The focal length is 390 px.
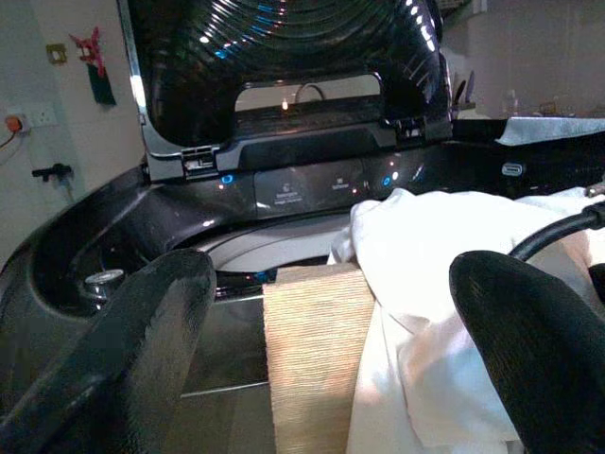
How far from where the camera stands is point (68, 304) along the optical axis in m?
0.21

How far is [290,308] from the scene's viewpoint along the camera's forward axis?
204 mm

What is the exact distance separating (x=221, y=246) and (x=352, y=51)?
1.117 ft

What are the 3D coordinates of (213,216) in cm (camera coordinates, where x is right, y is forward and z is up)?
(-13.9, 57.1, 1.8)

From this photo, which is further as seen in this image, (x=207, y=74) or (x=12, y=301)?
(x=207, y=74)

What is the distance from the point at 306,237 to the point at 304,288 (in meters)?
0.48

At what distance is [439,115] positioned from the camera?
0.59 m

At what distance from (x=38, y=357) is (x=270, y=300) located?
129 millimetres

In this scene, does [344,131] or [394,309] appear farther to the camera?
[344,131]

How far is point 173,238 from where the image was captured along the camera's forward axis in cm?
50.7

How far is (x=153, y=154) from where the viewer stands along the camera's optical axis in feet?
1.72

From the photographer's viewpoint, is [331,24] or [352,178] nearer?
[331,24]

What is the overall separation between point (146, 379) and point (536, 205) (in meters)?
0.24

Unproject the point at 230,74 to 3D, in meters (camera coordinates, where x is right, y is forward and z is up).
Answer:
(-0.100, 0.497, 0.202)

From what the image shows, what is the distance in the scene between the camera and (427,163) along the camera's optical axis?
1.996 feet

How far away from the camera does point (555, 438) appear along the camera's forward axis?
0.06 m

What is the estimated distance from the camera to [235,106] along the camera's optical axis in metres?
0.53

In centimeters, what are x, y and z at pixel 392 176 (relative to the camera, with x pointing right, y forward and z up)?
(14.0, 61.6, 8.4)

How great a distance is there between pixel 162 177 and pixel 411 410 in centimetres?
46.5

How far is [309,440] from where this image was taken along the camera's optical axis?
0.21 meters

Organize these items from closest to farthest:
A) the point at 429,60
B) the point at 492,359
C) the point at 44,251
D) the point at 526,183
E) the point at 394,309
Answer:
the point at 492,359 < the point at 394,309 < the point at 44,251 < the point at 526,183 < the point at 429,60

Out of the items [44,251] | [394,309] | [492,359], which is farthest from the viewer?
[44,251]

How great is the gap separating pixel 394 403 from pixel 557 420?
13.6 cm
